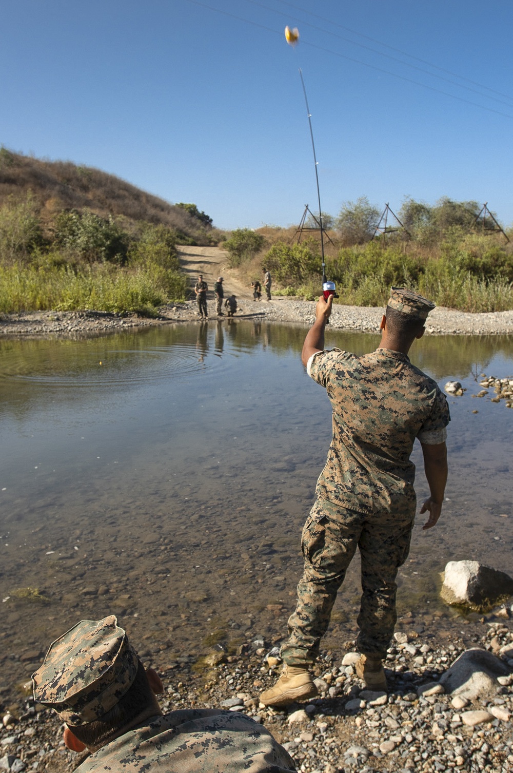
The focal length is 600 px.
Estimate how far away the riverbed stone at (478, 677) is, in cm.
307.8
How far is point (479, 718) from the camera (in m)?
2.789
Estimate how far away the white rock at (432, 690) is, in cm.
302.3
